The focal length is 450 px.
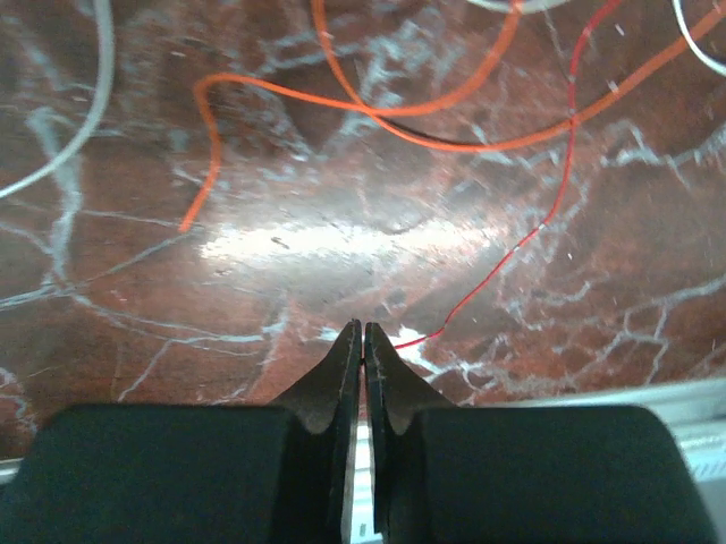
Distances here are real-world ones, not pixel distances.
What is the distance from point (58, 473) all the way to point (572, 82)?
236 millimetres

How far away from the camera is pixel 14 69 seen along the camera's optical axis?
0.16m

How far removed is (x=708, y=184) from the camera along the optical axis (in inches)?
9.89

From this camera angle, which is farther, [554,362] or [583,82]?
[554,362]

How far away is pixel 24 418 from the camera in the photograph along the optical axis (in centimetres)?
23.5

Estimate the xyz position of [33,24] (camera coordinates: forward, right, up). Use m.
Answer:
(0.157, -0.118, 0.089)

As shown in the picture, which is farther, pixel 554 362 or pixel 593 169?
pixel 554 362

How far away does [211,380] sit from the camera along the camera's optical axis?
24.7 centimetres

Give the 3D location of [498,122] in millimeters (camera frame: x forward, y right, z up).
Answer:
(209, 63, 71)

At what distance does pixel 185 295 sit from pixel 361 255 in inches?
3.54

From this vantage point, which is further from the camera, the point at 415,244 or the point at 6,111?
the point at 415,244

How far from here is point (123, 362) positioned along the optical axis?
0.23 meters

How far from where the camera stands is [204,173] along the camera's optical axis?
0.632 feet

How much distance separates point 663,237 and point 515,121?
0.13m

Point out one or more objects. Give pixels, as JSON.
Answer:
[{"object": "thin red wire", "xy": [499, 266]}]

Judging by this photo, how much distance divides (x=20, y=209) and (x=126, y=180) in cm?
4.5

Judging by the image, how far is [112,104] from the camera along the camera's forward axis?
6.81 inches

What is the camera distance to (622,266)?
268mm
